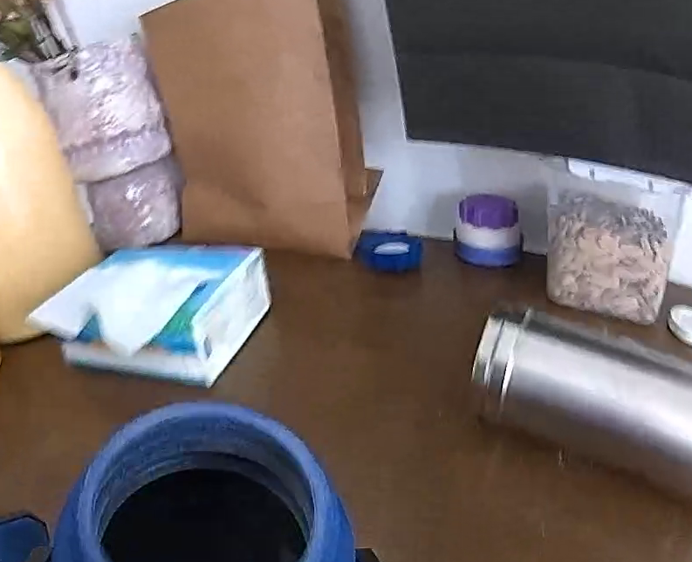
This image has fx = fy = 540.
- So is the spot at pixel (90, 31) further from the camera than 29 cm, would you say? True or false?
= true
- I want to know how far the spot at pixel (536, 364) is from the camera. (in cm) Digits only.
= 25.4
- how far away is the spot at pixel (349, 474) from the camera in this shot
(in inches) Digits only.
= 10.4
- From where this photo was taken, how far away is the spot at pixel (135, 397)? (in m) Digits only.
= 0.333
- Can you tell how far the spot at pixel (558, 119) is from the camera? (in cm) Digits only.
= 31.2
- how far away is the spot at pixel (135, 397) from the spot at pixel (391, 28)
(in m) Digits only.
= 0.308
